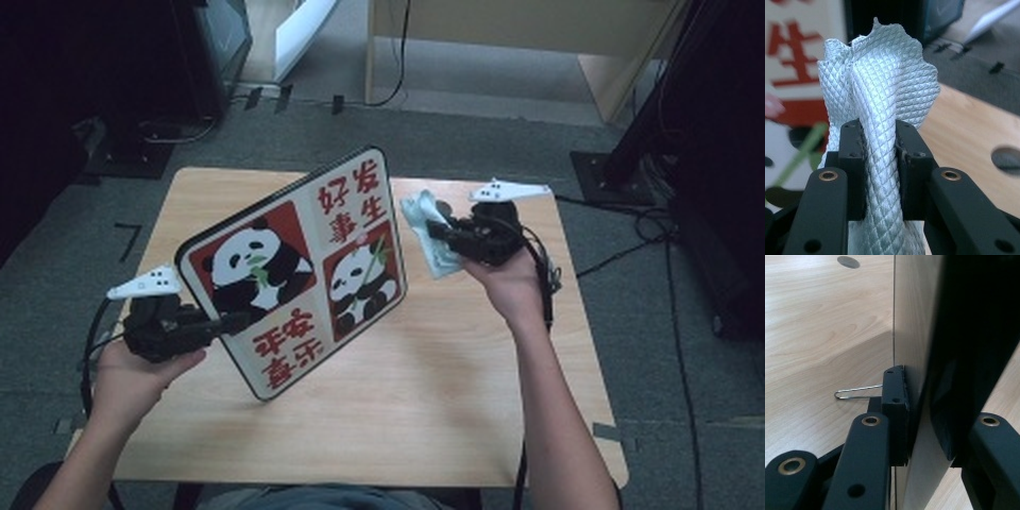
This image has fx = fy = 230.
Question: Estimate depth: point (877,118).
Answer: 9.2 centimeters

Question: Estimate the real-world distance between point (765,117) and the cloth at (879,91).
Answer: 12.1 centimeters

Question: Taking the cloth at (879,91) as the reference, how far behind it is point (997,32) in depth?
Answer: 174.6 centimeters

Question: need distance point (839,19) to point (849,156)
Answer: 11.1 centimeters

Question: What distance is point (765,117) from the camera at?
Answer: 17.2 centimeters

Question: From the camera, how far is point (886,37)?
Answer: 11.8 centimeters

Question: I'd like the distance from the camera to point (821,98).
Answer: 17.1 centimeters

